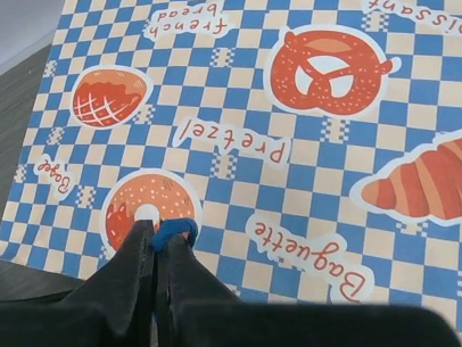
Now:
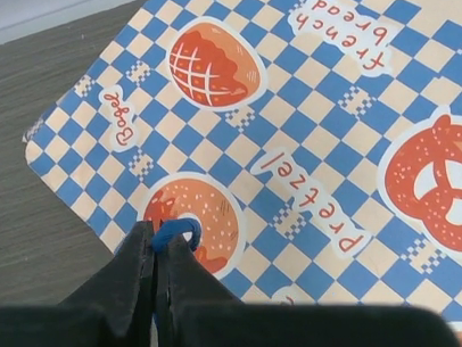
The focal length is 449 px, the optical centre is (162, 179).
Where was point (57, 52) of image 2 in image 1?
[11, 91]
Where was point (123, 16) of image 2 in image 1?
hidden
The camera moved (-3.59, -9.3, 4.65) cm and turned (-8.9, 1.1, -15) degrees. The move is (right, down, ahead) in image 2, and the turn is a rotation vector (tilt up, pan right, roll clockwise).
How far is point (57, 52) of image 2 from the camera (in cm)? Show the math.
Match in image 1: (11, 91)
Lens distortion: small
Without the rotation = (11, 91) rotated by (8.9, -1.1, 15) degrees = (32, -25)
Parallax in y = -25 − 52 = -77 px
Pixels from centre = -25 − 179 = -204 px
Depth = (focal length × move down − pixels from centre × move ahead) / parallax = (449 × (-9.3) − (-204) × 4.65) / (-77) = (-4175.7 − (-948.6)) / (-77) = -3227.1 / (-77) = 41.9 cm
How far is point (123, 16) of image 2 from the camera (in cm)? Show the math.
Match in image 1: hidden, so can't triangulate
Estimated depth ≈ 41.2 cm
